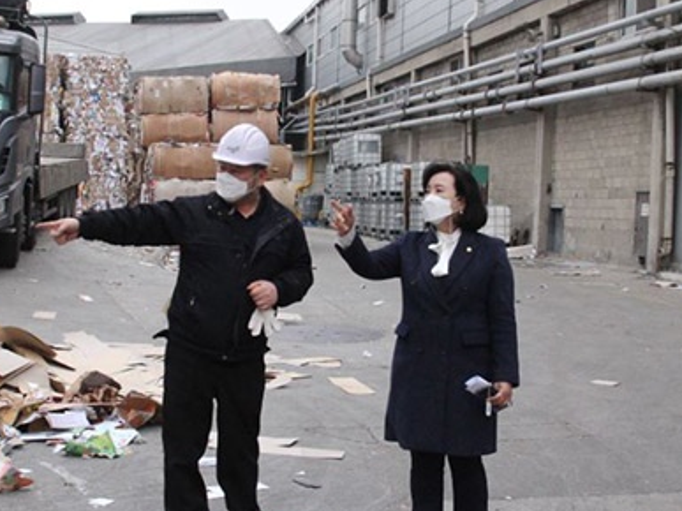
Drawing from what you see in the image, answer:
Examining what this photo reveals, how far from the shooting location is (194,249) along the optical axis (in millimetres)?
4559

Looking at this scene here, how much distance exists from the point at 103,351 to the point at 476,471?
577 cm

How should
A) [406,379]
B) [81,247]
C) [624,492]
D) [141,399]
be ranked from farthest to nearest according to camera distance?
1. [81,247]
2. [141,399]
3. [624,492]
4. [406,379]

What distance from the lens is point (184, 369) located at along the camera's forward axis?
453cm

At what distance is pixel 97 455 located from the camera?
6.21 metres

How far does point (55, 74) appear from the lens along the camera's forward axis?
75.4ft

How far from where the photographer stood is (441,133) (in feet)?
99.5

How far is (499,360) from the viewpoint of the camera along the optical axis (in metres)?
4.32

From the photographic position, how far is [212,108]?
21.8 metres

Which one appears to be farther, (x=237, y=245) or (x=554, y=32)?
(x=554, y=32)

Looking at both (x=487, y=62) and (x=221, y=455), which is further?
(x=487, y=62)

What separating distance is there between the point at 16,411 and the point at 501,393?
12.3ft

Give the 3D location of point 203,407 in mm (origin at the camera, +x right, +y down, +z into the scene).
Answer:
(-605, 672, 4570)

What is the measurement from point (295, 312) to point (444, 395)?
371 inches

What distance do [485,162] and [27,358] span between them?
20.2 metres

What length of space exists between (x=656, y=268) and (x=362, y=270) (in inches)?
586

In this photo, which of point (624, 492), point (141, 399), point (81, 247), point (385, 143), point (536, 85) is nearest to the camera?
point (624, 492)

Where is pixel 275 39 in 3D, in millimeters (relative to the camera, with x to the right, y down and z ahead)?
(-3135, -10375, 50041)

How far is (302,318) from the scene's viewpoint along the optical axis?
43.4ft

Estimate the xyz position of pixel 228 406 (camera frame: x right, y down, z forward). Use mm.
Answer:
(-495, 661, 4557)

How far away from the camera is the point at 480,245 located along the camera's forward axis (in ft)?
14.6

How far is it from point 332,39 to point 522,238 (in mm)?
21757
